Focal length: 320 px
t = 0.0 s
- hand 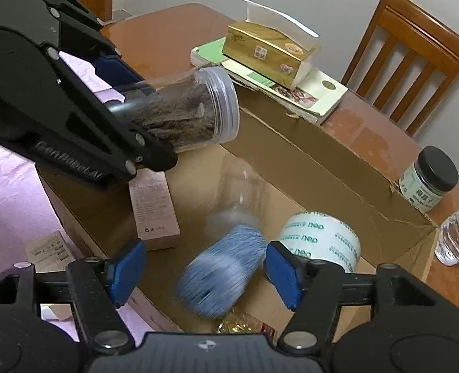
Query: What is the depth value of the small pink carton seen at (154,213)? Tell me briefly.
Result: Close to 11.5 inches.
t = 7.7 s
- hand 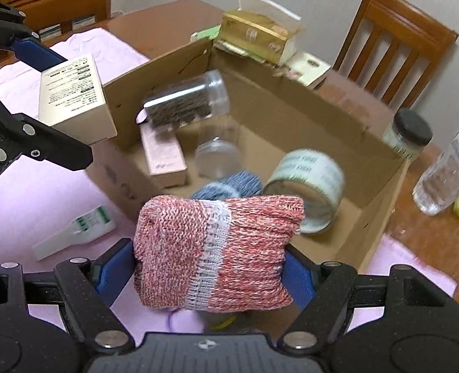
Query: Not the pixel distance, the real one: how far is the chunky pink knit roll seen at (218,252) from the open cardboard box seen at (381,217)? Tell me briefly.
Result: Approximately 8.0 inches.
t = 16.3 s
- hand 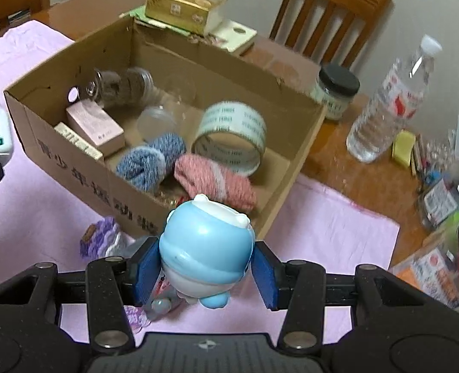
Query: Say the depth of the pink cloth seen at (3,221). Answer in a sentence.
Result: Its depth is about 11.1 inches.
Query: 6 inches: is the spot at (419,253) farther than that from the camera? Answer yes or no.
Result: yes
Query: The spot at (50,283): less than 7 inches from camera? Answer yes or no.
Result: yes
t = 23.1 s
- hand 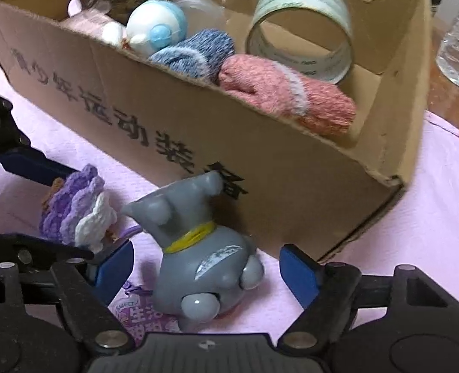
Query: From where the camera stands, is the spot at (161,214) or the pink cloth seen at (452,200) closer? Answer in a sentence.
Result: It's the spot at (161,214).
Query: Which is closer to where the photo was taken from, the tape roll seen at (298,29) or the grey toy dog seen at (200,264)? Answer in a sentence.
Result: The closer one is the grey toy dog.
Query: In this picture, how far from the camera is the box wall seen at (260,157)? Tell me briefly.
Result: Roughly 4.5 inches.
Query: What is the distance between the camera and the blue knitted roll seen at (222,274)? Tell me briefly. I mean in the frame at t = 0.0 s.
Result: Maybe 9.8 inches.
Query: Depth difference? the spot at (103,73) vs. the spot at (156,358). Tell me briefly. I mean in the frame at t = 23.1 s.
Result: By about 3.0 inches.
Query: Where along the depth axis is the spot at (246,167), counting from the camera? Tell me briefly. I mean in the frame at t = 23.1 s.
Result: Close to 4.9 inches.
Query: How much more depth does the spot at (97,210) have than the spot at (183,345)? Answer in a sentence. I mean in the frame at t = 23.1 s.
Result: I'd say 3.8 inches.
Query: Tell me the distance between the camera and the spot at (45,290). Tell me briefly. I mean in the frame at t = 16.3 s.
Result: Depth: 2.8 inches.
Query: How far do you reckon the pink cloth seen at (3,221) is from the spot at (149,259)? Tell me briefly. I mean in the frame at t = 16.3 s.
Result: ~10.7 inches
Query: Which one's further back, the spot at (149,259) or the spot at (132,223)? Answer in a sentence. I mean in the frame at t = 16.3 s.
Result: The spot at (132,223) is farther.
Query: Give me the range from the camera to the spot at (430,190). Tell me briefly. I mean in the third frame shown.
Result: 16.9 inches from the camera.
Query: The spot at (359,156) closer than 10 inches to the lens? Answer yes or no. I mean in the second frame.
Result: no
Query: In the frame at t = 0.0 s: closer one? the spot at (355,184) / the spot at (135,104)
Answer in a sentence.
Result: The spot at (135,104) sits closer.
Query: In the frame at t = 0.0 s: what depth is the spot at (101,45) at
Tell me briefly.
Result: Maybe 6.7 inches.
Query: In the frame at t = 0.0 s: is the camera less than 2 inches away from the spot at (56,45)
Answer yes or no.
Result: no
